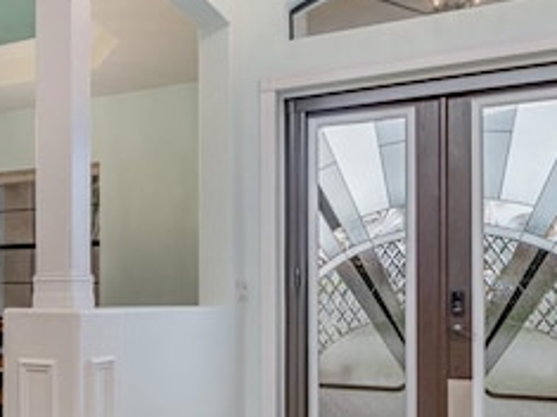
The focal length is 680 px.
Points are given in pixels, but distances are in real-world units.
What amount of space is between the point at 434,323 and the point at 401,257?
433 millimetres

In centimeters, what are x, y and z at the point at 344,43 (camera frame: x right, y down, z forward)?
(34, -96, 442)

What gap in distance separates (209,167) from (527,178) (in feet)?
5.76

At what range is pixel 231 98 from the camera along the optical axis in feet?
14.1

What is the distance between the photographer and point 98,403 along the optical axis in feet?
8.05

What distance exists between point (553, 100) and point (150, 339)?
262 cm

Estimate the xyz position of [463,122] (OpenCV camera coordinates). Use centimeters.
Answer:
(99, -46, 431)

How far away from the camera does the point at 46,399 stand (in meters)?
2.35

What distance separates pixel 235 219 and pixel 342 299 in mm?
843

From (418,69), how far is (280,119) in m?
0.82

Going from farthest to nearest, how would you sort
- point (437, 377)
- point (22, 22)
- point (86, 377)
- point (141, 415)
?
point (22, 22), point (437, 377), point (141, 415), point (86, 377)

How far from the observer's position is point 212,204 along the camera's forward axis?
13.6 feet

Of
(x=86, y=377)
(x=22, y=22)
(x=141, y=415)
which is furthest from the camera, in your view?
(x=22, y=22)

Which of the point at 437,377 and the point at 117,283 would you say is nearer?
the point at 437,377

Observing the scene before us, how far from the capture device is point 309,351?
4374 mm

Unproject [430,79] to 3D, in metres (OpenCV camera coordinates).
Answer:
(0.81, -0.71, 4.35)

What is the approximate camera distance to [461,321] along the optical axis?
4.18 m

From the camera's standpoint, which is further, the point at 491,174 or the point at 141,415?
the point at 491,174

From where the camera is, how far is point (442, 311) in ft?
13.8

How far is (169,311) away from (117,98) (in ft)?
11.7

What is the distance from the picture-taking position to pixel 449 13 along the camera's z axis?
4319 mm

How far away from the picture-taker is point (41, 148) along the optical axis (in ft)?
8.35

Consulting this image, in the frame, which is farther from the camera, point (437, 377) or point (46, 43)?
point (437, 377)
